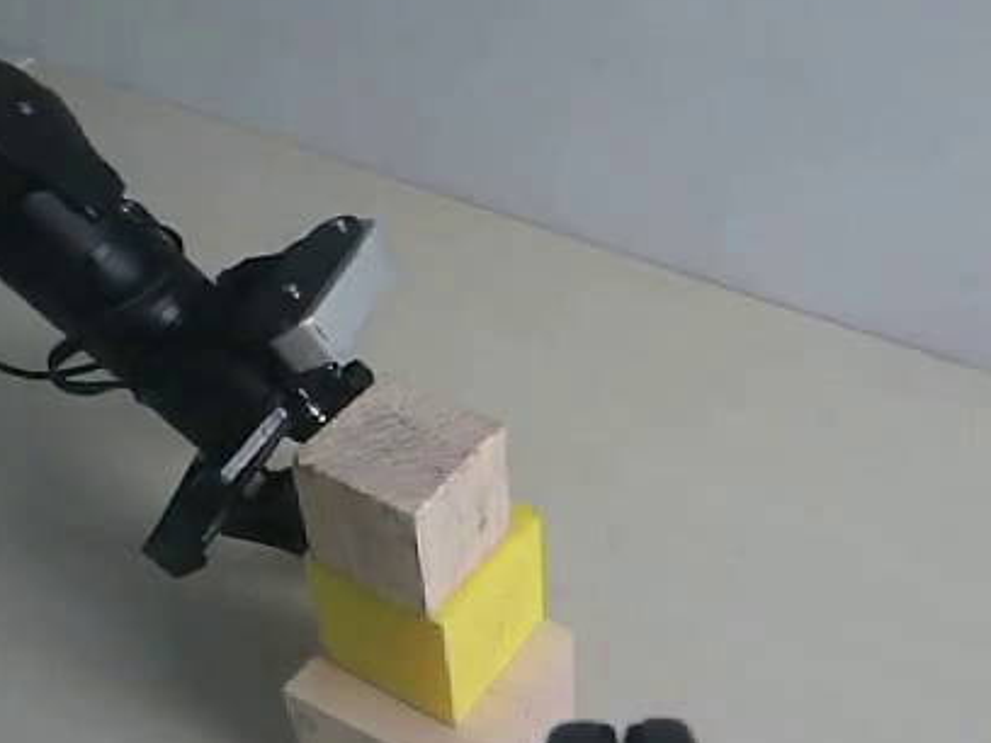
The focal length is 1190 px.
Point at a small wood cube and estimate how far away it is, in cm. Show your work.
Location: (401, 481)
Endpoints: (310, 444), (499, 539)
Span in the image = √((499 − 310)² + (539 − 444)²) = 212 px
Actual span ≈ 7.1 cm
Depth = focal length × actual span ÷ span in the image = 1190 × 7.1 ÷ 212 = 39.9 cm
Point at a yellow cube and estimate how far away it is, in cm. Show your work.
Location: (433, 664)
Endpoints: (328, 655), (542, 599)
Span in the image = √((542 − 328)² + (655 − 599)²) = 221 px
Actual span ≈ 8.2 cm
Depth = focal length × actual span ÷ span in the image = 1190 × 8.2 ÷ 221 = 44.2 cm
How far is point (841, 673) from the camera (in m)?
0.556
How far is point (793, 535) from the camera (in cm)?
62.0
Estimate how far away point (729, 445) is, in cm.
67.2
